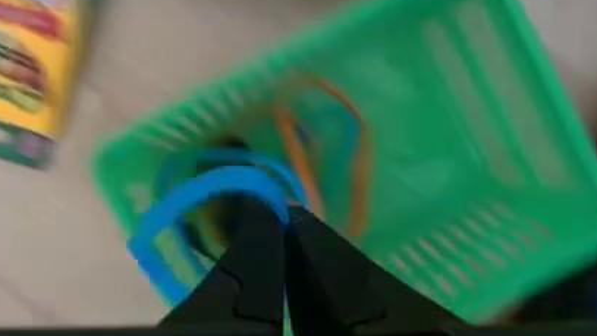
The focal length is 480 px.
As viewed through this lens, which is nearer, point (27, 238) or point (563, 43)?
point (27, 238)

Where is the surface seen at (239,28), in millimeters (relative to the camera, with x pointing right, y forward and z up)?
(-27, 209, 63)

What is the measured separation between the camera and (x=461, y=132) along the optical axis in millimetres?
224

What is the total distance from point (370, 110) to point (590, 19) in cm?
10.9

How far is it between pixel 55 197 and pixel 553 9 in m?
0.242

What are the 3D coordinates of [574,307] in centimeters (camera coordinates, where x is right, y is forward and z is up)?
(11.3, 21.5, -5.8)

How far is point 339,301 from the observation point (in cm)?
6.9

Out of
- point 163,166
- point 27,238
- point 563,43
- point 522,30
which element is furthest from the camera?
point 563,43

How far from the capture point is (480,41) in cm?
18.5

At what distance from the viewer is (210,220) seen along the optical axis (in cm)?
19.8

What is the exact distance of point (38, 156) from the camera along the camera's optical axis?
203 mm

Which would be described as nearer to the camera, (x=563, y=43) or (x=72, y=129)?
(x=72, y=129)

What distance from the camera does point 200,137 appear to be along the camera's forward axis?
198mm

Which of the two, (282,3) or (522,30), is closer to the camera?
(522,30)

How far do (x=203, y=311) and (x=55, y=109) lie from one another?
0.167 m

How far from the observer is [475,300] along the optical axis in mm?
177

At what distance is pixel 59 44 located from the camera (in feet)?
0.619

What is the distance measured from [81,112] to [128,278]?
0.079 metres

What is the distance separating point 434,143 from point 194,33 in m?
0.120

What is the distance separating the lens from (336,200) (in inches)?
8.68

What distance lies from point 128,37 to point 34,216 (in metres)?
0.093

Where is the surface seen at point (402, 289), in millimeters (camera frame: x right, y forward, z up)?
(15, 72, -17)

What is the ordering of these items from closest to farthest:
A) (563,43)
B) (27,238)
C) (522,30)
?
(522,30) < (27,238) < (563,43)
